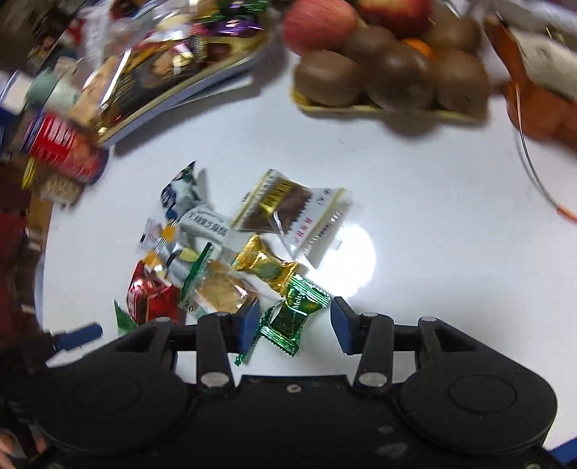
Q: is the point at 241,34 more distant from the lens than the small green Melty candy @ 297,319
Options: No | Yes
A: Yes
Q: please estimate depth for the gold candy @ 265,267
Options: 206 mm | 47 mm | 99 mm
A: 206 mm
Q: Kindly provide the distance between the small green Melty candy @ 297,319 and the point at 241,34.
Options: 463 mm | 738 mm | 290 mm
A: 290 mm
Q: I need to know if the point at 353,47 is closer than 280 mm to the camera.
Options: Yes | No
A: Yes
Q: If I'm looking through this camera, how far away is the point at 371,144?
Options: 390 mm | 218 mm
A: 218 mm
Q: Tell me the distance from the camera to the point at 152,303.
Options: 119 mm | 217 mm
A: 217 mm
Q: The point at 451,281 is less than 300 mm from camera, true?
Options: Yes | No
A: Yes
